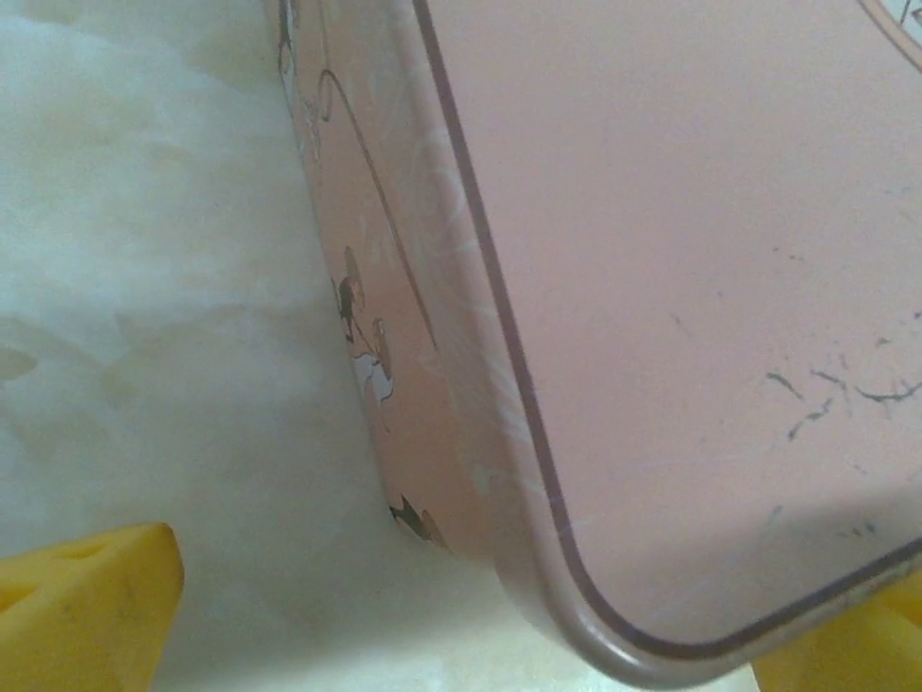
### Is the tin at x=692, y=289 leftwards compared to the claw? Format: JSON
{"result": false}

